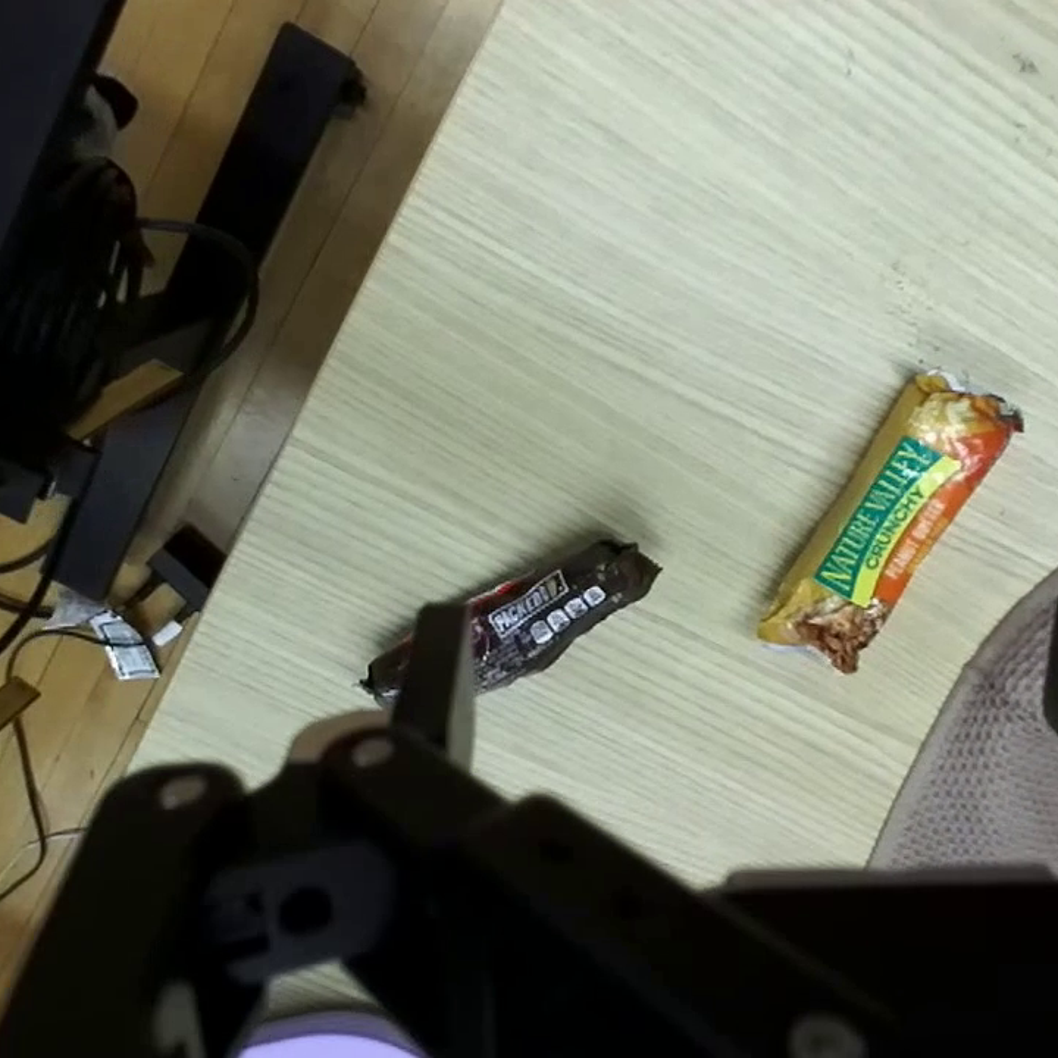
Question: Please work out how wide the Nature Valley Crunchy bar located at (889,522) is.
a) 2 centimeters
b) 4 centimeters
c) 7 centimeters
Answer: b)

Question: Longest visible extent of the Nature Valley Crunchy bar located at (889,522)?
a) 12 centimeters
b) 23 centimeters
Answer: a)

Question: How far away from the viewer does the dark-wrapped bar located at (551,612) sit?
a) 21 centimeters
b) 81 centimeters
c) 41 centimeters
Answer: c)

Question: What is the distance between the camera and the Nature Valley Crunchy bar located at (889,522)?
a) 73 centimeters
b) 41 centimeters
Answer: b)

